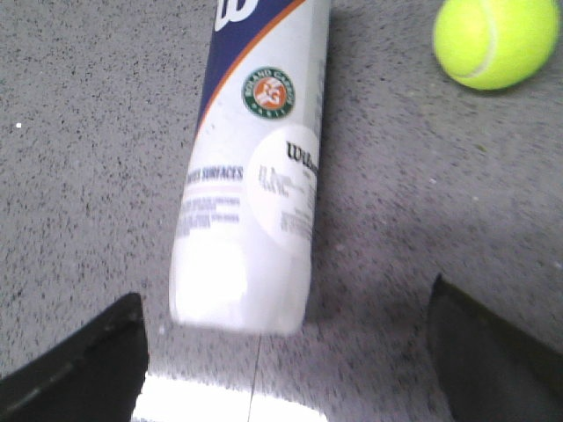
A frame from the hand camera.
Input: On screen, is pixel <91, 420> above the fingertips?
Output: No
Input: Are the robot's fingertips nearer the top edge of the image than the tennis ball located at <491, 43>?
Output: No
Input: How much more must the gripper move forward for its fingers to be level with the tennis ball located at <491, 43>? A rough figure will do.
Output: 0.16 metres
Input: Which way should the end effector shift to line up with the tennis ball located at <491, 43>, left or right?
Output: Right
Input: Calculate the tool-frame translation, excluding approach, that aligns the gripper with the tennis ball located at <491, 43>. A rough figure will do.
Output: Right by 0.11 metres, up by 0.07 metres
